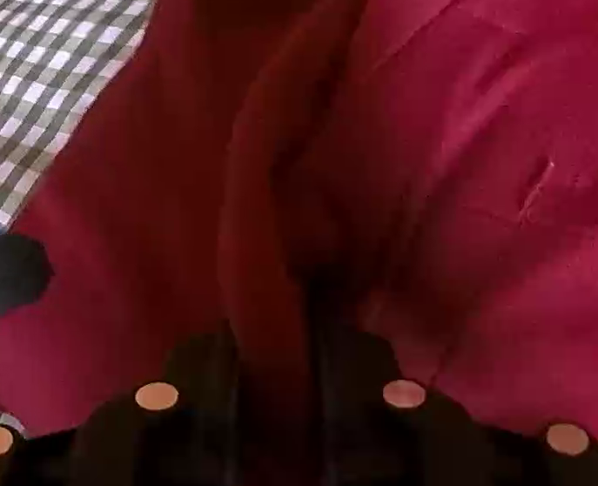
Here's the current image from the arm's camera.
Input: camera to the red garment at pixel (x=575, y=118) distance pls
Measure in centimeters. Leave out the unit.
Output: 13.6
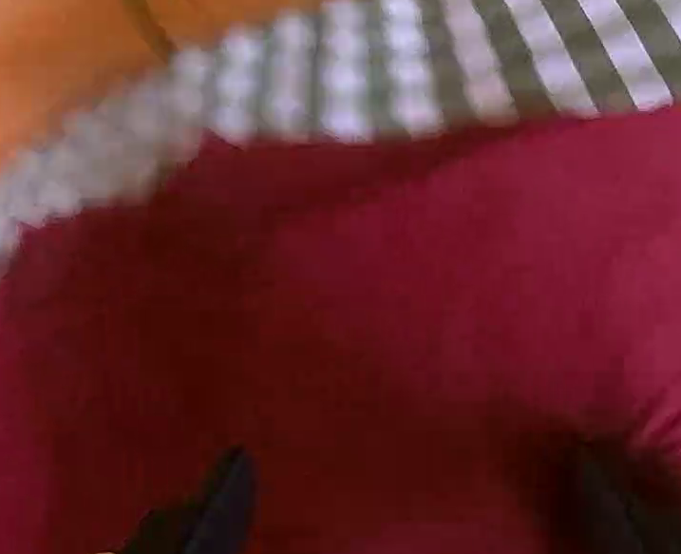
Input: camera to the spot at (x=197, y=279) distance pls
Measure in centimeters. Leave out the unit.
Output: 17.5
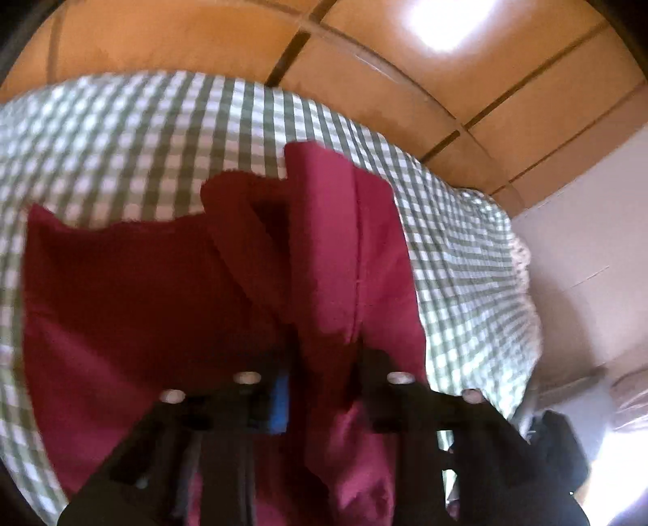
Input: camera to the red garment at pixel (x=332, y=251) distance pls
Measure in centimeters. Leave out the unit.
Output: 11.3
